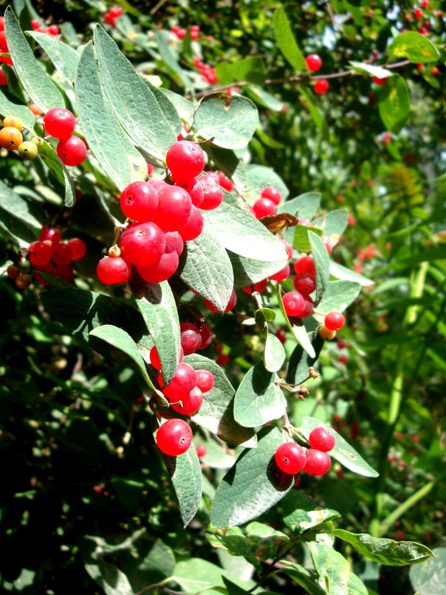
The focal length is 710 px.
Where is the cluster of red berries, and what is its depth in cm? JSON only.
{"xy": [162, 218], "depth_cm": 12.4}
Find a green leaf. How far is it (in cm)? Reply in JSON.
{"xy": [104, 127], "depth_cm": 12.9}
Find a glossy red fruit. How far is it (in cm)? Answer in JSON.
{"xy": [143, 244], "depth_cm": 11.9}
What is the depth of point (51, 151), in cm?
14.1
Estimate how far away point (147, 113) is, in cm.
13.7
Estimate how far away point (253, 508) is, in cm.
13.8
